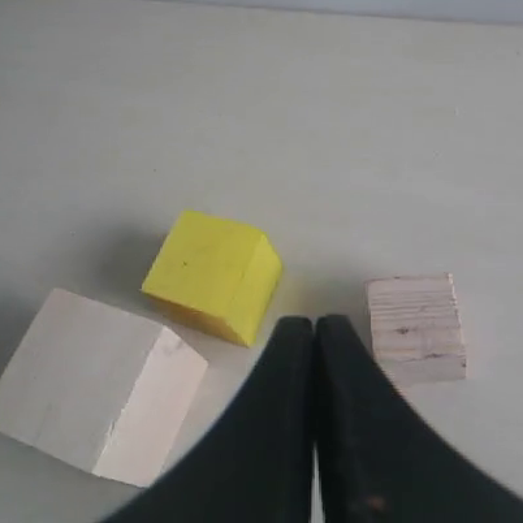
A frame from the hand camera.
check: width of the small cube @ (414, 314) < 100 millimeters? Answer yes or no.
Yes
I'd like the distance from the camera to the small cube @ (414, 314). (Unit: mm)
The small cube @ (414, 314) is at a depth of 361 millimeters.
